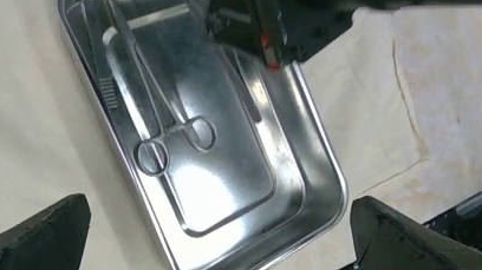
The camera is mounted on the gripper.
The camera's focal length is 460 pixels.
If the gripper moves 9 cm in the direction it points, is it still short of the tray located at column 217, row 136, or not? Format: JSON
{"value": true}
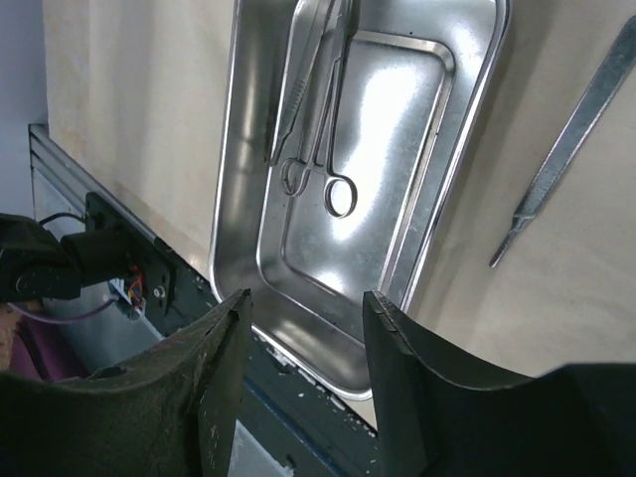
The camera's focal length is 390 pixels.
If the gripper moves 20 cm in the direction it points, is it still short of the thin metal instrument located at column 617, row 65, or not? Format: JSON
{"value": false}
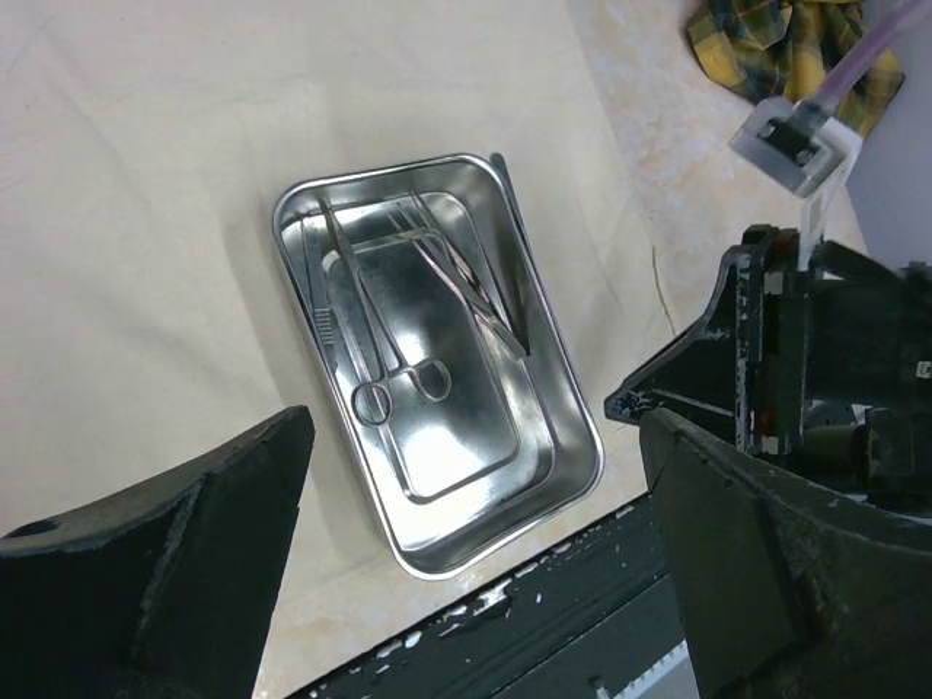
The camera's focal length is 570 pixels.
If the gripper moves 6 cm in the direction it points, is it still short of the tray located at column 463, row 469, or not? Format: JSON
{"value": true}
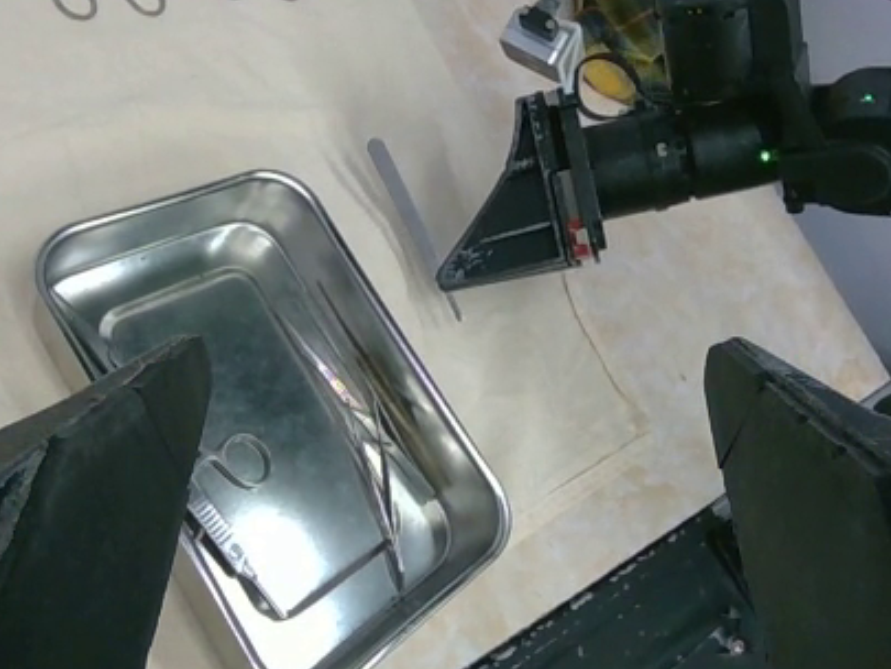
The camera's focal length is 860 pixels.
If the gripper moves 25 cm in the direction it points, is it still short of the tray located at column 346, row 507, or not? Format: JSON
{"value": false}
